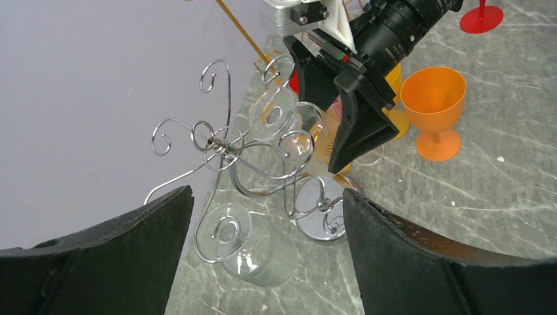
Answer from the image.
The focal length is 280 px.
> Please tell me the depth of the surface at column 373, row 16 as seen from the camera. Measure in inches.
9.9
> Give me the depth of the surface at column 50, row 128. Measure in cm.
48.9
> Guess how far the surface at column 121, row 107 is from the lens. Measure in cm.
58.5
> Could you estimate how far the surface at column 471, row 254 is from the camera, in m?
0.065
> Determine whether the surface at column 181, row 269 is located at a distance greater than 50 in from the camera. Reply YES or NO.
NO
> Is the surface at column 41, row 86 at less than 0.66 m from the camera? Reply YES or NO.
YES
